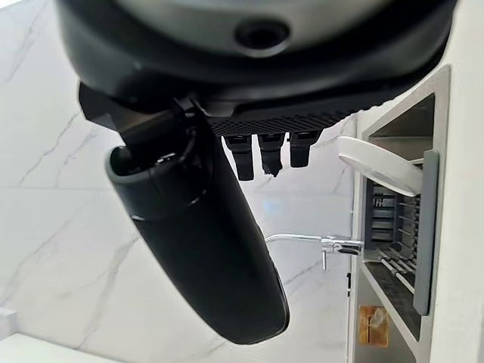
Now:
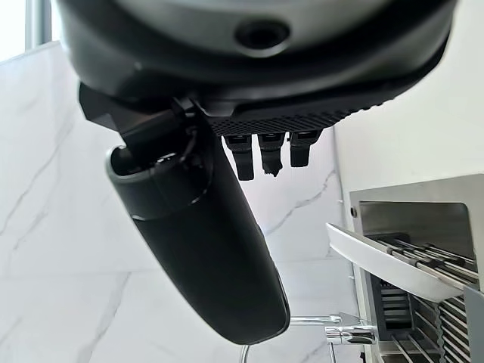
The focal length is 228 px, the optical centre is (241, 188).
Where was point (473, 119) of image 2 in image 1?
hidden
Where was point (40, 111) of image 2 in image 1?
hidden
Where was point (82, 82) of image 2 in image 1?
on the gripper
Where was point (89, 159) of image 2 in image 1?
hidden
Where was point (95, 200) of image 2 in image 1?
hidden
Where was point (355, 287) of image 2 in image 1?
[353, 220]
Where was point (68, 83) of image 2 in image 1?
hidden
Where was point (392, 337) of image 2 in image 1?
[375, 247]
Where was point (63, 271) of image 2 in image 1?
[108, 182]
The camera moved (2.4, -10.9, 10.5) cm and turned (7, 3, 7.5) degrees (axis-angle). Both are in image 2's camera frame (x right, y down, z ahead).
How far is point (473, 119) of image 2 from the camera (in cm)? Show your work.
In image 1: hidden, so can't triangulate
Depth: about 14.5 cm
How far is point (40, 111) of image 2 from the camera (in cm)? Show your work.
In image 1: hidden, so can't triangulate
Depth: about 72.9 cm
